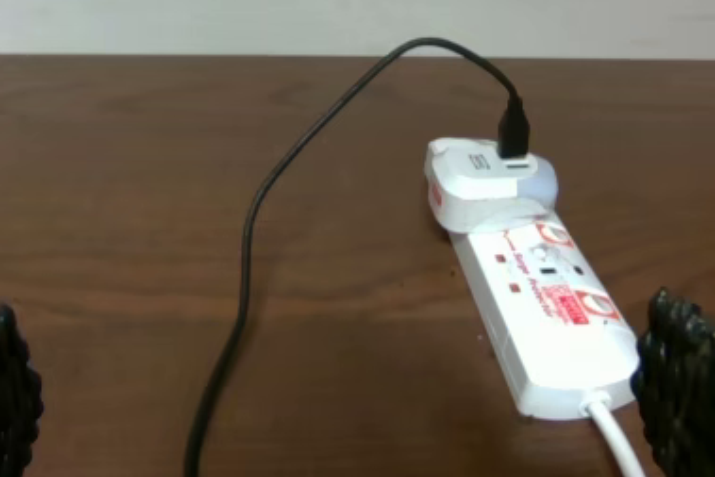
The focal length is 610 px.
Q1. How deep is the white adapter relative to the fingertips, in the gripper's pointing direction? A rough figure will do.
A1. 24 cm

Q2. The gripper needs to line up with the socket; what side-to-side move does that take? A rough figure will do.
A2. 11 cm right

Q3. how far left-right is the white adapter relative to the hand
A rough figure will do.
A3. 9 cm right

Q4. Distance the end effector must still advance to draw even with the socket? A rough figure will do.
A4. 18 cm

